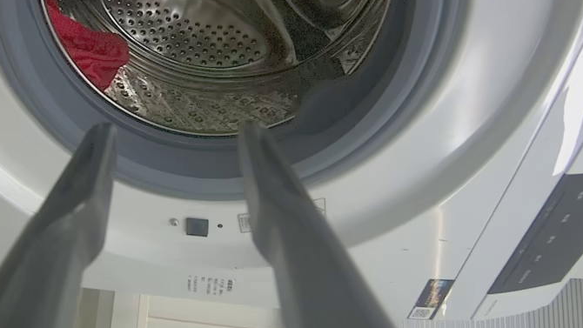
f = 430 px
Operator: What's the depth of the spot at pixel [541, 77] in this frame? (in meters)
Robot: 0.339 metres.
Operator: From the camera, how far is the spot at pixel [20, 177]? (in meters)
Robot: 0.372 metres.
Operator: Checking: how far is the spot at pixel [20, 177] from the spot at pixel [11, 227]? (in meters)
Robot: 0.057 metres.
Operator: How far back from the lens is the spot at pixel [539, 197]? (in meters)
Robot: 0.413 metres.
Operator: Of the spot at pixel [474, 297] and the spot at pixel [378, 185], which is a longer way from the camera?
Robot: The spot at pixel [474, 297].
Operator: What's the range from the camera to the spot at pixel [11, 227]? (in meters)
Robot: 0.389 metres.
